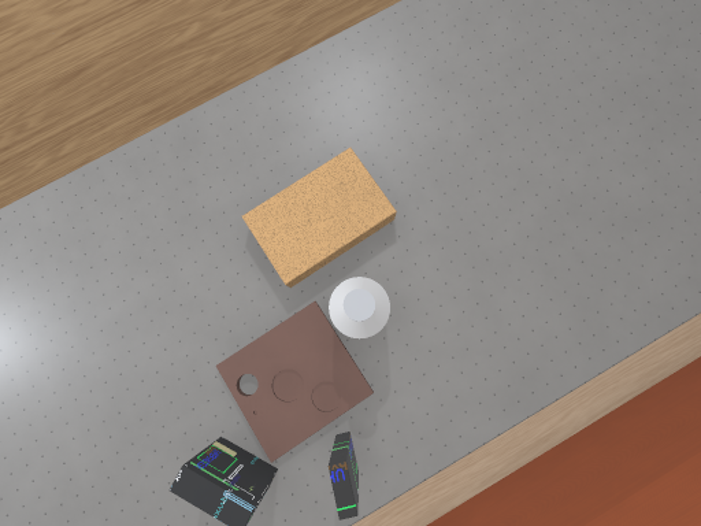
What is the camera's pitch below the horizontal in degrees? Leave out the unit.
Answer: 80
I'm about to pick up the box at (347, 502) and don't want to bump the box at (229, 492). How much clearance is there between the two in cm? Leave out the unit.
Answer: 7.4
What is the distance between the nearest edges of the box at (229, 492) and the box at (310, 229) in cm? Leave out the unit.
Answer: 19.4
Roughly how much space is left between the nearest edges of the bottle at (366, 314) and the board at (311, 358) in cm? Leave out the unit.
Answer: 0.7
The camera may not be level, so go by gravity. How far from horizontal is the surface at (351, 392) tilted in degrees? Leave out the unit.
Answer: 0
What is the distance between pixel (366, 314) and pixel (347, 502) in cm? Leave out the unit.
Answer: 16.7
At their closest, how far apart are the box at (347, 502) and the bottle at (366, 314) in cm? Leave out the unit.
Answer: 11.0
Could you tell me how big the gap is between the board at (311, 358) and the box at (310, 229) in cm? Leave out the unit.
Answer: 3.2
